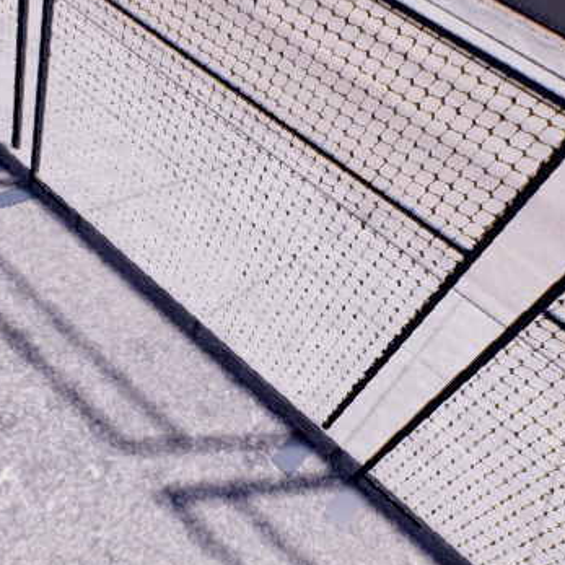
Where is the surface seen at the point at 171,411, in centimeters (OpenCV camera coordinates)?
(-68, 79, 306)

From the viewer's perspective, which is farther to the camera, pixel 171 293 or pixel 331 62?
pixel 331 62

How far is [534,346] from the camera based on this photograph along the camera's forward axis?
16.3 ft

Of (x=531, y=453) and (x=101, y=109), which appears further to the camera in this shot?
(x=101, y=109)

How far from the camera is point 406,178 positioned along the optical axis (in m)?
7.41

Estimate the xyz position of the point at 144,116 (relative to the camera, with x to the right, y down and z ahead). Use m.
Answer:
(-1.41, -1.63, 5.24)

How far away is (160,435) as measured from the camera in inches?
114

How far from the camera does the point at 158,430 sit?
292cm

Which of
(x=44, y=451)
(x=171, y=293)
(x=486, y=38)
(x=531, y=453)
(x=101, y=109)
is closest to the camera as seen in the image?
(x=44, y=451)

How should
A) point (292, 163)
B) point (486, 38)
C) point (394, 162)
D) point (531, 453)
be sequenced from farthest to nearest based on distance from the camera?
point (486, 38)
point (394, 162)
point (292, 163)
point (531, 453)

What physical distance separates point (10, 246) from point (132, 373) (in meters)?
1.30

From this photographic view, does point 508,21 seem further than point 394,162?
Yes

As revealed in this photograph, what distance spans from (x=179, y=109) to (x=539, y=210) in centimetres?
582

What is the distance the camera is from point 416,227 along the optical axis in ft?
21.2

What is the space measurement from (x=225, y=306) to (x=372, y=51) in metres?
9.62

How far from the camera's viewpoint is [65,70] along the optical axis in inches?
208

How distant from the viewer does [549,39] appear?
2263cm

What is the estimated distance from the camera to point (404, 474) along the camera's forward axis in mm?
3255

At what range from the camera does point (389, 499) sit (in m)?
3.14

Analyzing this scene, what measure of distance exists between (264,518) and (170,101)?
177 inches

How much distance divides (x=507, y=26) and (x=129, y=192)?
884 inches

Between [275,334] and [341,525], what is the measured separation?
1334 mm

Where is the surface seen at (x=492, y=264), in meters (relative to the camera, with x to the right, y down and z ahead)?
(2.46, -0.18, 6.53)
